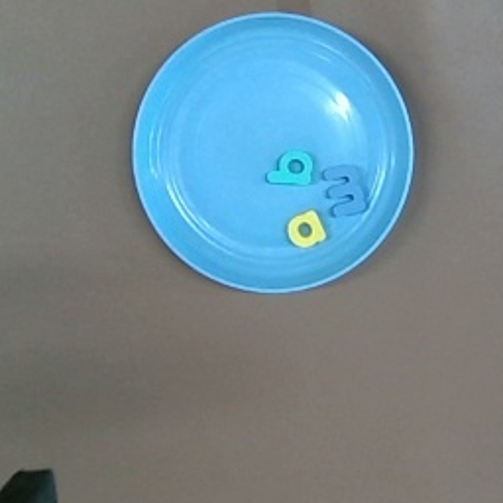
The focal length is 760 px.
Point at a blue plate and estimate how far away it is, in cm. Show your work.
Position in the image: (264, 87)
Endpoints: (134, 153), (413, 153)
Apparent span = 413 - 134 = 279 px
Actual span: about 19.8 cm
Distance from the camera = focal length * actual span / apparent span = 760 * 19.8 / 279 = 53.9 cm
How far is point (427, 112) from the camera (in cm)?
56.3
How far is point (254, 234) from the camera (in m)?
0.561
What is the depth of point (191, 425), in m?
0.577
